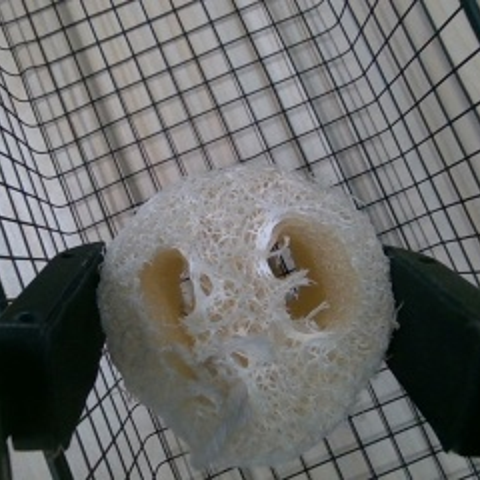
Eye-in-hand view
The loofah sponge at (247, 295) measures 5.6 centimeters across.
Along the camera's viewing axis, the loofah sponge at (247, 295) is 7.9 centimeters out.
